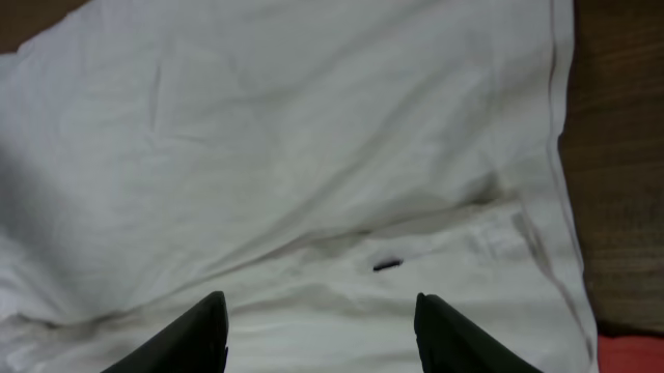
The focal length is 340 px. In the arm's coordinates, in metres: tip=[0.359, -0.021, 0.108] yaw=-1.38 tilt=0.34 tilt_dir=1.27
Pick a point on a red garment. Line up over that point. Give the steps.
Red garment: pixel (630, 353)
Going straight down, the gripper lands at: (389, 193)
Error right in the image ≈ 0.135 m
Error up in the image ≈ -0.077 m
Image right, in the arm's axes = (cos(yaw), sin(yaw)) = (cos(-1.38), sin(-1.38)) = (0.190, -0.982)
Image up, in the arm's axes = (-sin(yaw), cos(yaw)) = (0.982, 0.190)
Move = error right × image right + error up × image up = 0.135 × (0.190, -0.982) + (-0.077) × (0.982, 0.190) = (-0.050, -0.147) m
Target = tip + move = (0.359, -0.021) + (-0.050, -0.147) = (0.309, -0.168) m
Distance to move = √((-0.050)² + (-0.147)²) = 0.155 m
Lined up before the move (within 0.02 m)? 0.155 ≥ 0.02, so no
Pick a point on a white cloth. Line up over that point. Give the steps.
White cloth: pixel (236, 130)
Going straight down, the gripper lands at: (389, 193)
Error right in the image ≈ -0.105 m
Error up in the image ≈ 0.035 m
Image right, in the arm's axes = (cos(yaw), sin(yaw)) = (cos(-1.38), sin(-1.38)) = (0.190, -0.982)
Image up, in the arm's axes = (-sin(yaw), cos(yaw)) = (0.982, 0.190)
Move = error right × image right + error up × image up = -0.105 × (0.190, -0.982) + 0.035 × (0.982, 0.190) = (0.014, 0.110) m
Target = tip + move = (0.359, -0.021) + (0.014, 0.110) = (0.373, 0.089) m
Distance to move = √(0.014² + 0.110²) = 0.111 m
Lined up before the move (within 0.02 m)? 0.111 ≥ 0.02, so no
